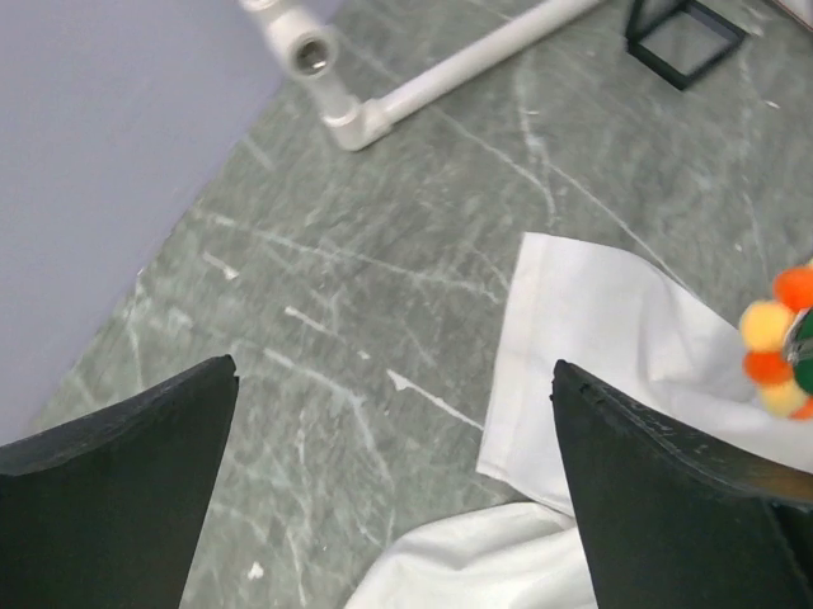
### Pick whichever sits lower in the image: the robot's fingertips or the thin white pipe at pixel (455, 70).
The robot's fingertips

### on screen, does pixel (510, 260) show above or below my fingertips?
Above

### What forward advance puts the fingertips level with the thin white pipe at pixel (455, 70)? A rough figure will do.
Roughly 39 cm

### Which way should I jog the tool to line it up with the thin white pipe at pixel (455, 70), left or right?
Right

